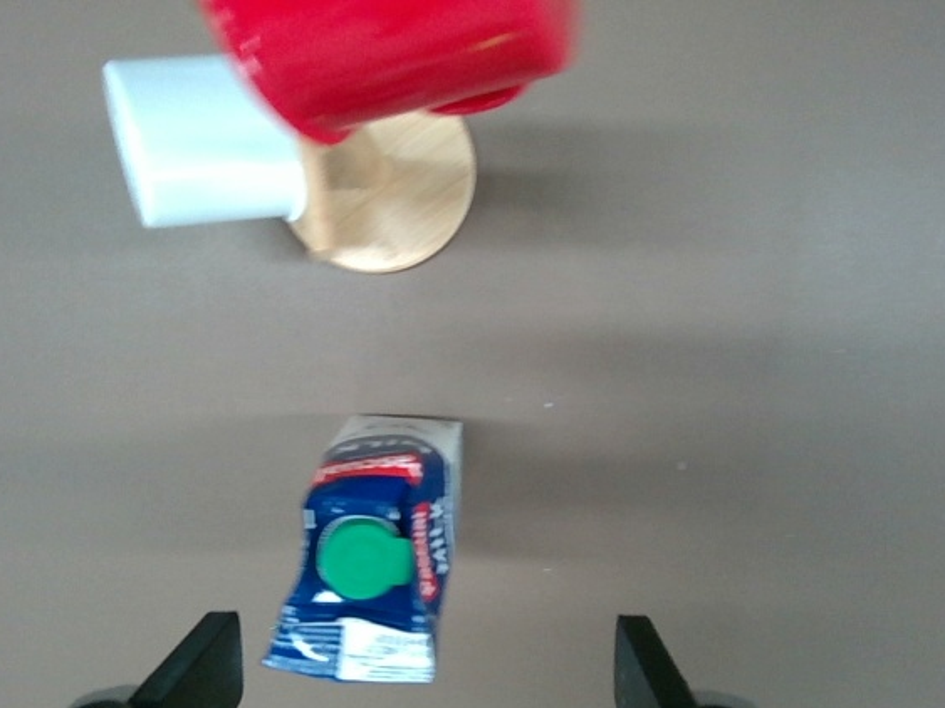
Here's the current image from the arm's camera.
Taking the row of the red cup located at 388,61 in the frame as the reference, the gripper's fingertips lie below it.
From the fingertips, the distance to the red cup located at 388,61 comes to 14.1 centimetres.
